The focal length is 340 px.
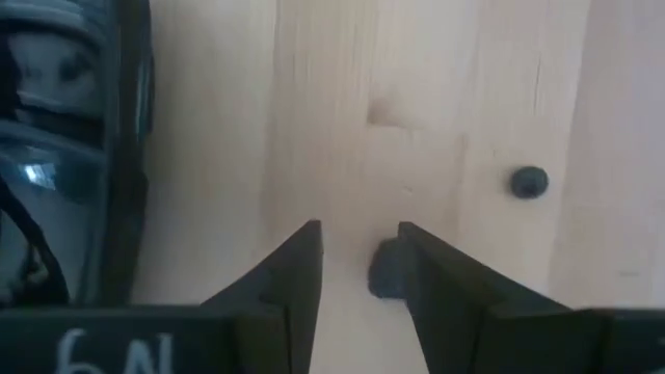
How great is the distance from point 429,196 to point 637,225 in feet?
0.310

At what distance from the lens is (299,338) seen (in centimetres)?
7.5

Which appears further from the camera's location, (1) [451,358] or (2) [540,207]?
(2) [540,207]

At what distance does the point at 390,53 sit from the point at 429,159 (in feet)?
0.169

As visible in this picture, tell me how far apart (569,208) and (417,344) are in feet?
0.313

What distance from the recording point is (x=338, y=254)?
163 mm

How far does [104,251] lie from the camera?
0.125 m

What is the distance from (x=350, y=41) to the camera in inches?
6.10

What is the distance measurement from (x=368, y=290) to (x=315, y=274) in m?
0.082

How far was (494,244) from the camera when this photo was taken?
15.8cm

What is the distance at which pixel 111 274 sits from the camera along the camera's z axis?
131 millimetres

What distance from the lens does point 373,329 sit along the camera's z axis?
0.541 ft

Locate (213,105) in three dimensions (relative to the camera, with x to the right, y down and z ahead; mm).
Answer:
(-56, -39, 162)

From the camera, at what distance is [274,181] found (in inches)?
6.41

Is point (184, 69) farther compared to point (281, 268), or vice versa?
point (184, 69)

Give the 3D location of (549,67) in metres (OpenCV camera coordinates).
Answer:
(0.097, -0.054, 0.150)

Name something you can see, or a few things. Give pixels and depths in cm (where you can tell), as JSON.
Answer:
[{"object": "tupperware", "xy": [62, 156]}, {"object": "small dark berry", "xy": [384, 272], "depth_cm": 15.3}]
